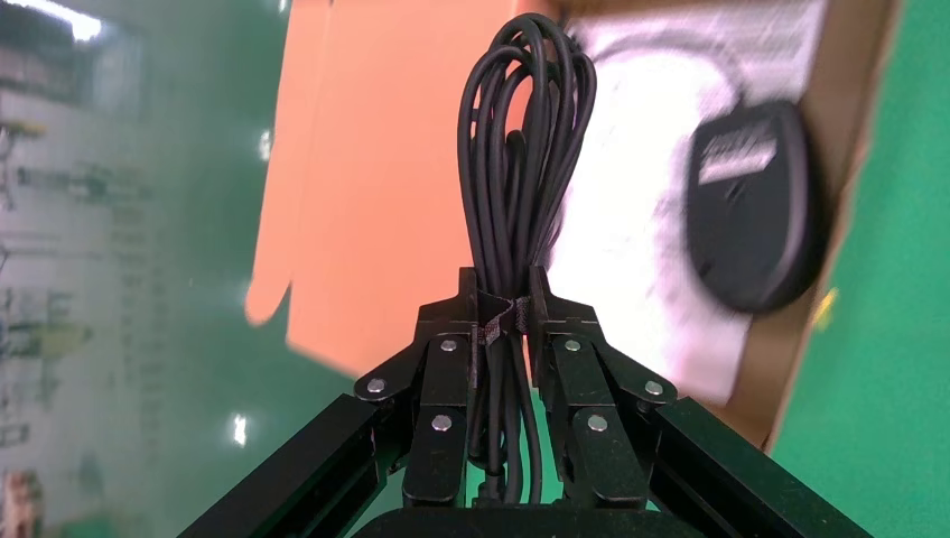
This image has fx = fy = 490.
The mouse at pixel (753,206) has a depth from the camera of 22 centimetres.
